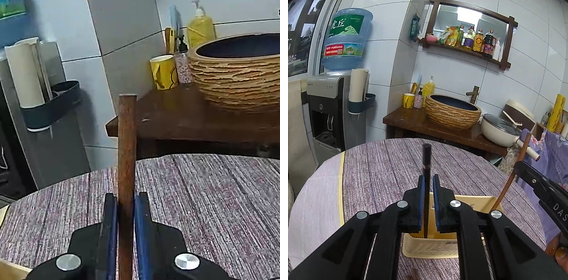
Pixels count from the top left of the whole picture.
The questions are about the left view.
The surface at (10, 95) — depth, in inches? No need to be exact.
The depth is 29 inches.

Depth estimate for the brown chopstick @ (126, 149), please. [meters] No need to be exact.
Estimated at 0.12 meters.

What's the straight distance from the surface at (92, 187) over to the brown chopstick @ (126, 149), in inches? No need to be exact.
18 inches or so.

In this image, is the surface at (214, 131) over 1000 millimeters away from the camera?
nope

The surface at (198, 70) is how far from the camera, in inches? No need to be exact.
Roughly 29 inches from the viewpoint.

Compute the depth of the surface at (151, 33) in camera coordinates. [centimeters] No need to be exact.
The camera is 105 centimeters from the surface at (151, 33).

